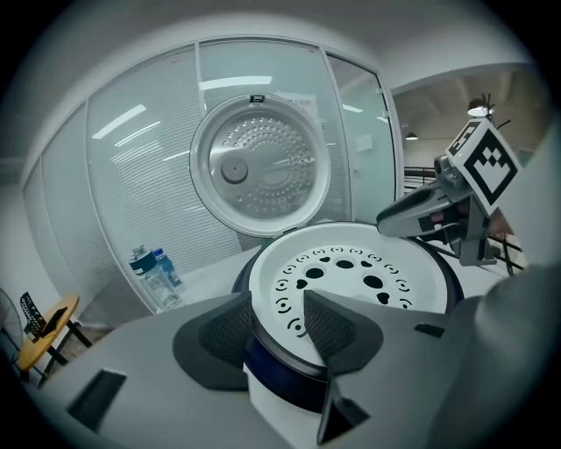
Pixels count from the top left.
How do the spot at (225,274) and the spot at (358,237) compare, which is closer to the camera? Tell me briefly.
It looks like the spot at (358,237) is nearer.

Give the depth of the spot at (279,192) relative to the camera. Tell me briefly.
Somewhere near 26.3 cm.

Any idea how far the spot at (225,274) is from the spot at (358,237)? Tell me briefly.
It comes to 50.2 cm.

How far from the spot at (380,123) is the spot at (279,192)? Tell me briefly.
It's about 192.2 cm.

